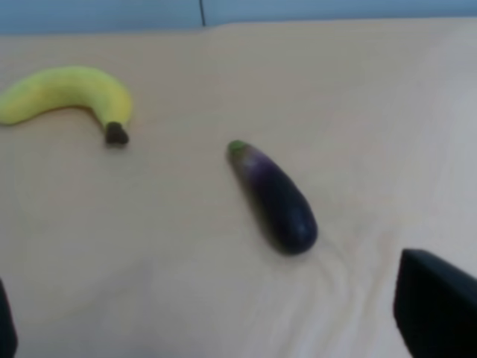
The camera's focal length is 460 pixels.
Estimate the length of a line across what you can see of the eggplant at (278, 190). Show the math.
Physical span: about 5.5 cm
Opposite edges: (250, 205), (294, 183)
Span in the image = sqrt((294 - 250)^2 + (205 - 183)^2) = 49 px
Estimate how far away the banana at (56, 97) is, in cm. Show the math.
Physical span: about 15.6 cm
Opposite edges: (8, 88), (131, 111)
Span in the image = sqrt((131 - 8)^2 + (111 - 88)^2) = 125 px
Distance = focal length * physical span / span in the image = 460 * 15.6 / 125 = 57.4 cm
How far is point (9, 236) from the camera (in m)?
0.481
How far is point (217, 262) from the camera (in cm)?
44.8
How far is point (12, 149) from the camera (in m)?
0.566
